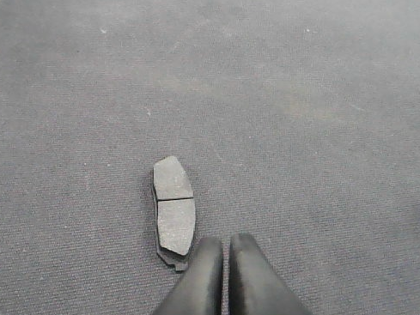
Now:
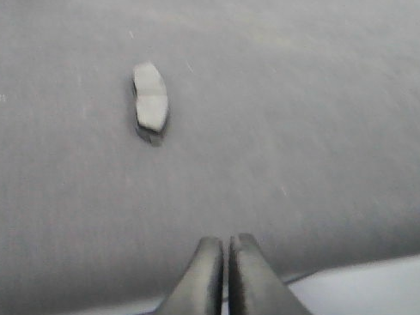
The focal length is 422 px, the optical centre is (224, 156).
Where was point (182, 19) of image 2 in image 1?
[207, 88]
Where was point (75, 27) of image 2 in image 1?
[82, 105]
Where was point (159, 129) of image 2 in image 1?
[185, 251]
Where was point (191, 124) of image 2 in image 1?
[224, 239]
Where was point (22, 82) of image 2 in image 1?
[17, 190]
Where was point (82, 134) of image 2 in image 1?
[91, 263]
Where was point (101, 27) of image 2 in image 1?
[113, 103]
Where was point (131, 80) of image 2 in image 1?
[151, 180]
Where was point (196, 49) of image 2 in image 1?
[224, 129]
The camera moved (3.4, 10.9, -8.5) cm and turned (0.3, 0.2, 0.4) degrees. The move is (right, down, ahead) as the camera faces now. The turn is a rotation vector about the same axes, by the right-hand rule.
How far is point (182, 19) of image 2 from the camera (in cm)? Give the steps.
Match in image 1: (207, 88)
Lens distortion: small
Without the rotation = (207, 88) rotated by (-0.3, -0.2, -0.4) degrees = (205, 90)
Disparity in y = 90 − 19 = 71 px
Pixels from centre = 90 − 156 = -66 px
Depth = (focal length × move down − pixels from centre × move ahead) / disparity = (422 × 10.9 − (-66) × (-8.5)) / 71 = (4599.8 − 561) / 71 = 4038.8 / 71 = 56.9 cm
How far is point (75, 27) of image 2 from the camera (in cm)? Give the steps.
Match in image 1: (82, 105)
Lens distortion: small
Without the rotation = (82, 105) rotated by (-0.3, -0.2, -0.4) degrees = (80, 108)
Disparity in y = 108 − 27 = 81 px
Pixels from centre = 108 − 156 = -48 px
Depth = (focal length × move down − pixels from centre × move ahead) / disparity = (422 × 10.9 − (-48) × (-8.5)) / 81 = (4599.8 − 408) / 81 = 4191.8 / 81 = 51.8 cm
